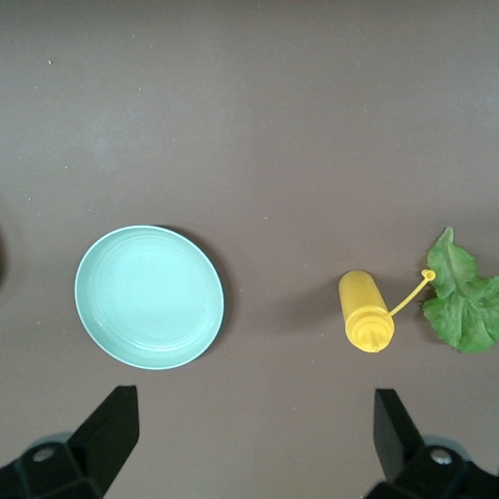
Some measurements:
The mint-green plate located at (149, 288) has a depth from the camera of 0.539 m.
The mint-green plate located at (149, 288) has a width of 0.196 m.
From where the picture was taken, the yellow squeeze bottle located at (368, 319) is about 0.385 m away.
